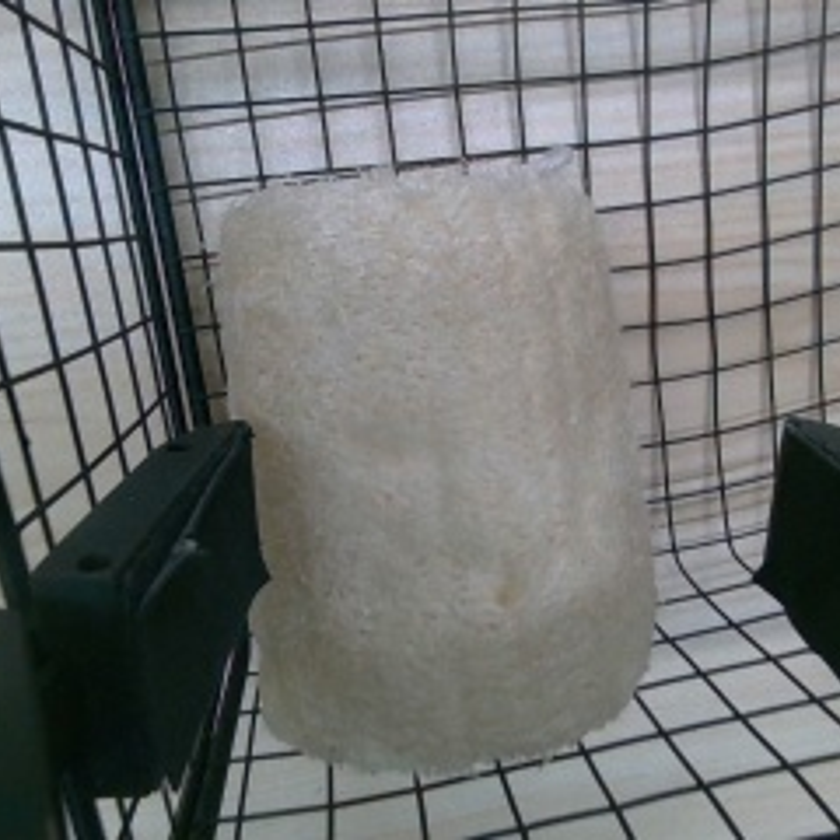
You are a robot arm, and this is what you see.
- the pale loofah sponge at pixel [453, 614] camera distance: 9cm
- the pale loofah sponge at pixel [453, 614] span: 7cm
